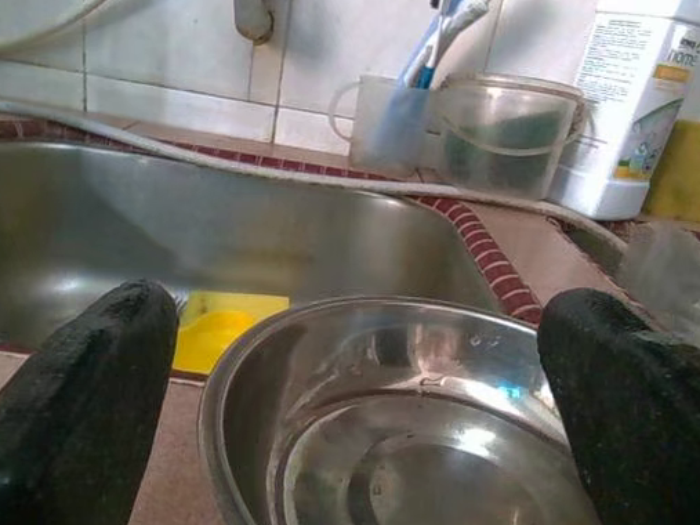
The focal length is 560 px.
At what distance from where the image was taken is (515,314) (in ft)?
0.993

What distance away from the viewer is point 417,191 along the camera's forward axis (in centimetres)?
48.1

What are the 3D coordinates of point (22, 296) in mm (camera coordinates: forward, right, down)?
(474, -291, 30)

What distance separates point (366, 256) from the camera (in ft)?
1.660

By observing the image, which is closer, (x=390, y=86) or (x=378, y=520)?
(x=378, y=520)

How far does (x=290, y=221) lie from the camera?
1.641 ft

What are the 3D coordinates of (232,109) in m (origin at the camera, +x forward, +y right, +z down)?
(0.553, -0.118, -0.153)

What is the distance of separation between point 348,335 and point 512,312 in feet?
0.479

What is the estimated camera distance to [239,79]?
54.3 cm

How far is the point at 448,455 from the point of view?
180 mm

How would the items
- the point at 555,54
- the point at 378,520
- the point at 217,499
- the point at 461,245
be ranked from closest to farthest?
the point at 217,499 → the point at 378,520 → the point at 461,245 → the point at 555,54

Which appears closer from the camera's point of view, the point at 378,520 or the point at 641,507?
the point at 641,507

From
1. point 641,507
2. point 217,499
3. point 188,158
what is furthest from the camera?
point 188,158

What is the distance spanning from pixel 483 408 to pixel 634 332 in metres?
0.121

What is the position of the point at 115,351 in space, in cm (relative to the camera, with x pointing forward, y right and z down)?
(7.1, -3.1, 1.2)

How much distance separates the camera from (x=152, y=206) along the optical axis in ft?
1.617

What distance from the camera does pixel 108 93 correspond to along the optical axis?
542 millimetres

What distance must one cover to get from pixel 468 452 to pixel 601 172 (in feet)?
1.240

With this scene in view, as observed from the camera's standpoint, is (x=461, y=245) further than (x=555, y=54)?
No

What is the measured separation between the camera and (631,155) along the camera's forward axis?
483 mm

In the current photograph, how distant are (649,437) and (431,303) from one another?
0.439ft

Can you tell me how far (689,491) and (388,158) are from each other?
1.521ft

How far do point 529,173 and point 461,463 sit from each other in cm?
33.7
